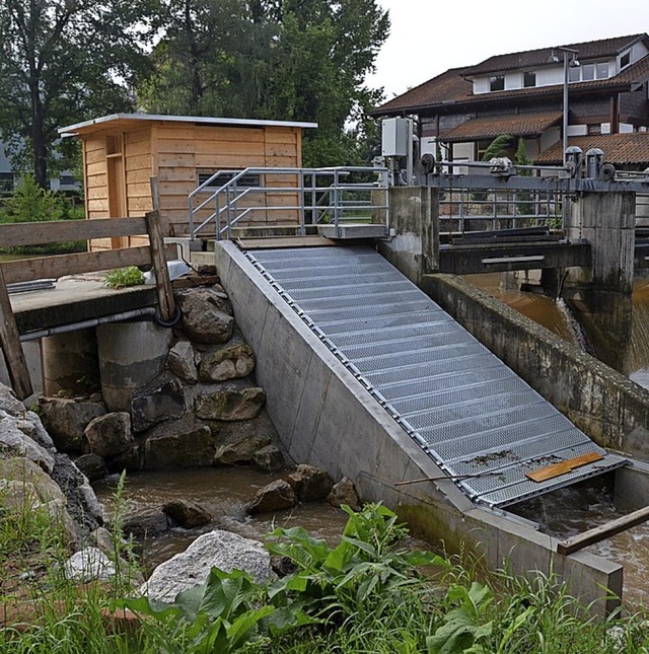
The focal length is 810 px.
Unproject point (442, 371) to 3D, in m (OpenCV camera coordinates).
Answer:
(1.62, 0.61, 11.05)

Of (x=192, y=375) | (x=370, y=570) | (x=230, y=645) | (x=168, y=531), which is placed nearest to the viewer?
(x=230, y=645)

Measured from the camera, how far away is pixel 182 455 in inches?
437

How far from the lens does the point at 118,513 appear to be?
3.62 m

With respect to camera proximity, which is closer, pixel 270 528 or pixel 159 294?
pixel 270 528

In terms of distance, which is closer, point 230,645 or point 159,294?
point 230,645

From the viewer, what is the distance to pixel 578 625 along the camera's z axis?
3.79 m

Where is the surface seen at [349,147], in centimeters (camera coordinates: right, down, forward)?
(121, -873, 3928)

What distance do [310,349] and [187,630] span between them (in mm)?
7377

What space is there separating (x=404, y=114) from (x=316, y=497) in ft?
120

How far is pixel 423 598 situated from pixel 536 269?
11.8 meters

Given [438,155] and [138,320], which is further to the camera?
[438,155]

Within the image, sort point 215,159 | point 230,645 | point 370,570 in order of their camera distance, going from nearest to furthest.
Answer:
point 230,645
point 370,570
point 215,159

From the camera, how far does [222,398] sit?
11.4m

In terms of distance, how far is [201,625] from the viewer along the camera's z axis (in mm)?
3369

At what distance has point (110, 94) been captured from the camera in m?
36.2

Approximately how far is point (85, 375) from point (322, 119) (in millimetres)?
24132

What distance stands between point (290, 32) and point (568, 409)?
2781 centimetres

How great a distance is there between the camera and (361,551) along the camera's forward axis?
435 cm

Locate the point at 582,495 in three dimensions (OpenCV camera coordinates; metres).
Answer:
(3.09, 2.01, 9.66)

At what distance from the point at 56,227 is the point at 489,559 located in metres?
6.38

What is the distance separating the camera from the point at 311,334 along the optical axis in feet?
36.0

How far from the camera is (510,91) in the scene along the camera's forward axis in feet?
130
